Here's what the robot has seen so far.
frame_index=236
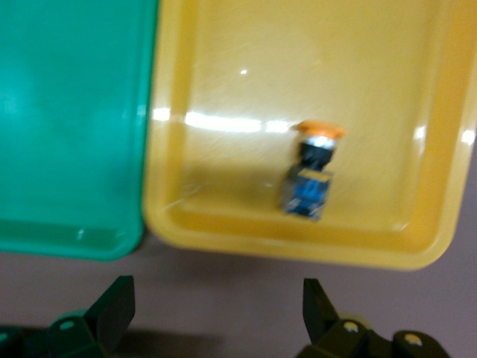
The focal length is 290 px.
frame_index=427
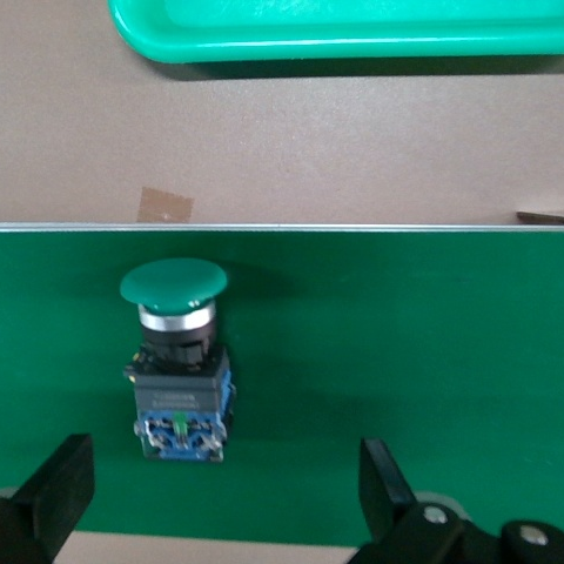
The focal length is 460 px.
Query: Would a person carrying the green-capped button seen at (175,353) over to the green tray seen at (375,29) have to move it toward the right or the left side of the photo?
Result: Right.
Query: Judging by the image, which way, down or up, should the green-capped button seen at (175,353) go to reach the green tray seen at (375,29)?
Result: Up.
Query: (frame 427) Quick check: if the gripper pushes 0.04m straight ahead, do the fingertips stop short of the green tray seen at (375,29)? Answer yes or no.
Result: Yes.
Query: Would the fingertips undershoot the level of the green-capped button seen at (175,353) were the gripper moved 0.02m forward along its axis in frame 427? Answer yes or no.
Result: No.
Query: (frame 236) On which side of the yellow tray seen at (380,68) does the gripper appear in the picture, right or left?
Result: Left.
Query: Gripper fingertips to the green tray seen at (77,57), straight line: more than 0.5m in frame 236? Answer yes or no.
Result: No.
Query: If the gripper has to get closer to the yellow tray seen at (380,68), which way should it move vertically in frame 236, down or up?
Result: Up.
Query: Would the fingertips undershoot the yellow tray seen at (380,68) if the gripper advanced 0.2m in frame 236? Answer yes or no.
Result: No.
